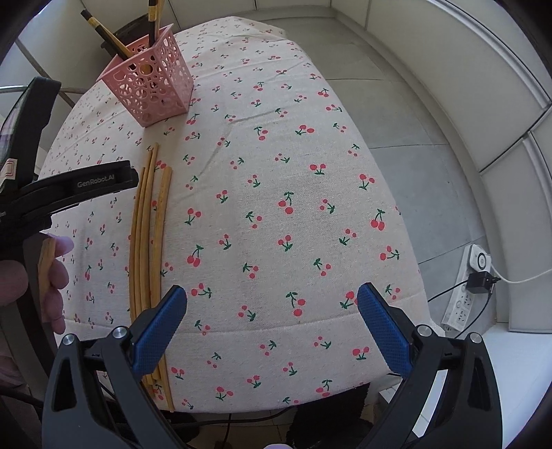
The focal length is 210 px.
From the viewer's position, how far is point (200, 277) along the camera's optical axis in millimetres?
160

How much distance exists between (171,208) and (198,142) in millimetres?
73

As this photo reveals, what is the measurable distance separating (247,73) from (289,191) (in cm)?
18.2

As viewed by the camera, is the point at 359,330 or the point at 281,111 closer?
the point at 359,330

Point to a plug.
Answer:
[469,286]

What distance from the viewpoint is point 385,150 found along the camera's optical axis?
1.514 ft

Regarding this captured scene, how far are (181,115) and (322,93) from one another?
165mm

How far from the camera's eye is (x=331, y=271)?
0.497 ft

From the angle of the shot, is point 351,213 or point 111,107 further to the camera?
point 111,107

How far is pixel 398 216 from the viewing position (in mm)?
157

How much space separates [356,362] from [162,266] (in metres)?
0.178

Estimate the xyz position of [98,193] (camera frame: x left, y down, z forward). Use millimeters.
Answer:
(116, -23, 106)

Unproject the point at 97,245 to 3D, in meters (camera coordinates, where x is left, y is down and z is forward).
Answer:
(0.196, 0.019, 0.179)

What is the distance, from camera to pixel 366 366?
0.421 ft

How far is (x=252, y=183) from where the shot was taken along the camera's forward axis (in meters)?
0.177

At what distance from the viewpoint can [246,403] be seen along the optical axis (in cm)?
12.9

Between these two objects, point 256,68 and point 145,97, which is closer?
point 145,97

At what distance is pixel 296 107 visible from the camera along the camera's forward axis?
195mm
